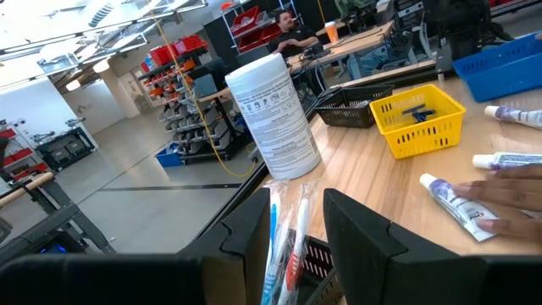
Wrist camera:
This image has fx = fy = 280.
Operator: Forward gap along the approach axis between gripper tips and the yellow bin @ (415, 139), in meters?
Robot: Approx. 0.29 m
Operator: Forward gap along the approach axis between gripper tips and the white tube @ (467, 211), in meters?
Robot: Approx. 0.15 m
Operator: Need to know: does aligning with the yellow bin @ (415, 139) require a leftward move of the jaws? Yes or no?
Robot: No
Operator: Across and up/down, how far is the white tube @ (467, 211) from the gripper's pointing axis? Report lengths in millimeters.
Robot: Right: 196 mm, then down: 99 mm
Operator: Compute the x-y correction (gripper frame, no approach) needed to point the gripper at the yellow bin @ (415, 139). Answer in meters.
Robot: Right: 0.20 m, then down: 0.06 m
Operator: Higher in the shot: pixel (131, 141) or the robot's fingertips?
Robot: Pixel (131, 141)
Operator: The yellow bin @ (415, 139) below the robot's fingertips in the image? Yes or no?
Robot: No
